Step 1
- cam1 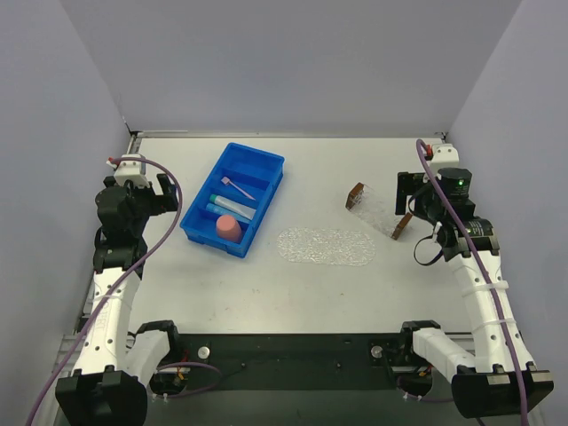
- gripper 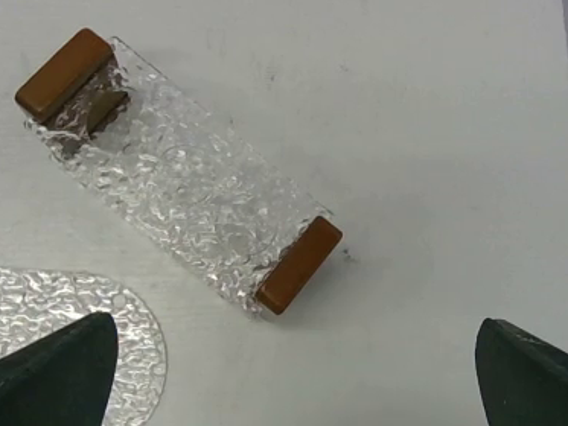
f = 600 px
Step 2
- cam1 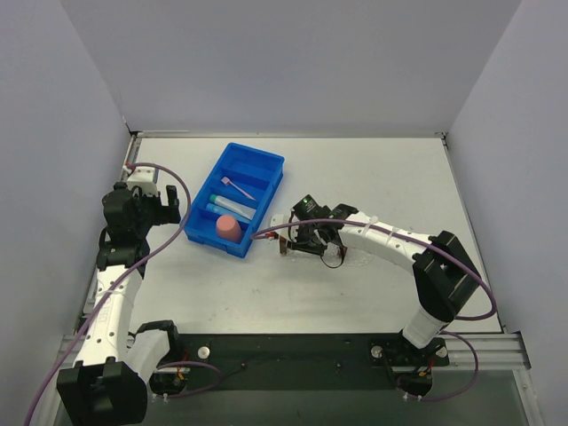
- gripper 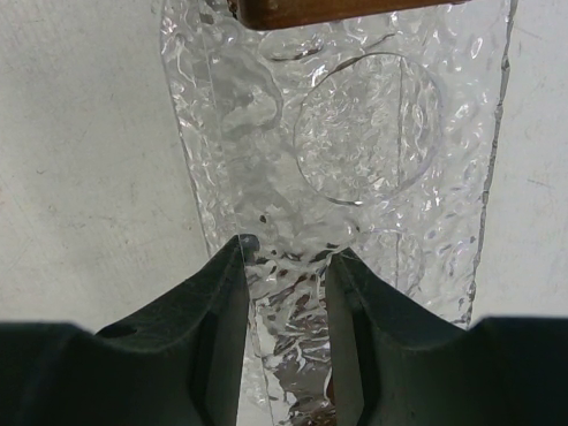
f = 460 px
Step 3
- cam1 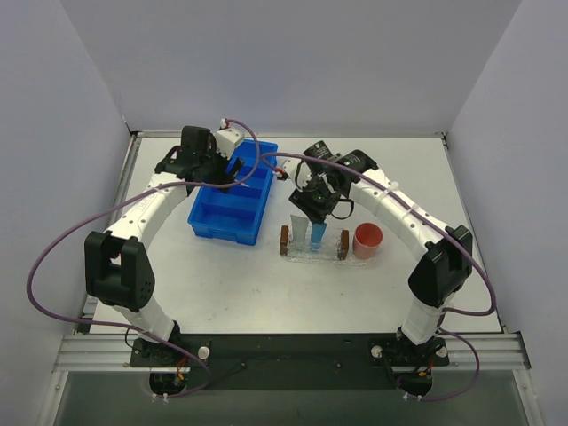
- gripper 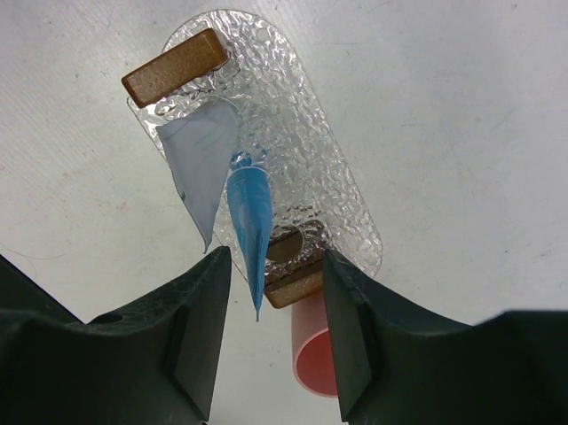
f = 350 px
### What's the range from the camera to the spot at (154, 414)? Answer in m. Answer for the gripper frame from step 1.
0.377 metres

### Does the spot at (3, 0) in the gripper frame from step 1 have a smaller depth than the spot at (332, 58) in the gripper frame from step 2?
no

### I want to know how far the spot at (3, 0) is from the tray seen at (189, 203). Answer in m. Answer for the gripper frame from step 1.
0.194 metres

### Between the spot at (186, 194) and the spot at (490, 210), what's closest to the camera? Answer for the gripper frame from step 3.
the spot at (186, 194)

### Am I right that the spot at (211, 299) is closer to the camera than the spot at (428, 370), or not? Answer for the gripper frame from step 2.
no

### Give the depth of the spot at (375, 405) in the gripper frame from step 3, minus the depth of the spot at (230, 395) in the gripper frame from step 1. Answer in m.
-0.311 metres

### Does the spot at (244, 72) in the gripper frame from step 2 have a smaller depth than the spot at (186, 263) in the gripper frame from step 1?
yes

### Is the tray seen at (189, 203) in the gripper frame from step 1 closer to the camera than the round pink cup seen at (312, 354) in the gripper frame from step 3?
no

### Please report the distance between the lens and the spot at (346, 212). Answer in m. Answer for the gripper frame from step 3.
0.330 metres

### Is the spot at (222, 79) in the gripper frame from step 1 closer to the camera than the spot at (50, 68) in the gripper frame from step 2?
no

